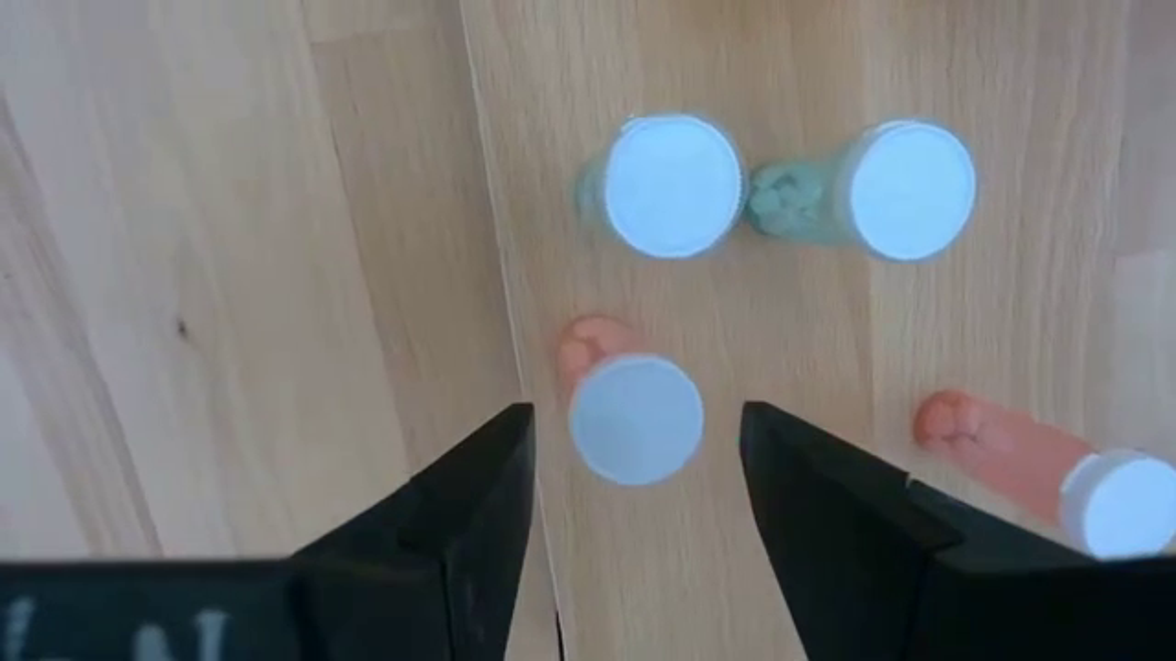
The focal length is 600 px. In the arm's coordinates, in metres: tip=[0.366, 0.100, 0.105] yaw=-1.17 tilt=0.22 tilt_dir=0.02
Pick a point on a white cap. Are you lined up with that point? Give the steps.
White cap: pixel (634, 419)
Spot straight below the gripper: (638, 424)
Gap right in the image ~ -0.001 m
Gap up in the image ~ 0.001 m
Image right, in the arm's axes = (cos(yaw), sin(yaw)) = (cos(-1.17), sin(-1.17)) = (0.390, -0.921)
Image up, in the arm's axes = (-sin(yaw), cos(yaw)) = (0.921, 0.390)
Move = gap right * image right + gap up * image up = -0.001 * (0.390, -0.921) + 0.001 * (0.921, 0.390) = (0.001, 0.001) m
Target = tip + move = (0.366, 0.100) + (0.001, 0.001) = (0.367, 0.101) m
Length of the move = sqrt(0.001**2 + 0.001**2) = 0.001 m
Lined up (within 0.02 m)? 0.001 < 0.02, so yes
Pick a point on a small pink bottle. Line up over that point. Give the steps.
Small pink bottle: pixel (1088, 489)
Spot straight below the gripper: (638, 424)
Gap right in the image ~ 0.106 m
Gap up in the image ~ -0.021 m
Image right, in the arm's axes = (cos(yaw), sin(yaw)) = (cos(-1.17), sin(-1.17)) = (0.390, -0.921)
Image up, in the arm's axes = (-sin(yaw), cos(yaw)) = (0.921, 0.390)
Move = gap right * image right + gap up * image up = 0.106 * (0.390, -0.921) + (-0.021) * (0.921, 0.390) = (0.022, -0.106) m
Target = tip + move = (0.366, 0.100) + (0.022, -0.106) = (0.388, -0.006) m
Length of the move = sqrt(0.022**2 + (-0.106)**2) = 0.108 m
Lined up to begin with (within 0.02 m)? 0.108 >= 0.02, so no
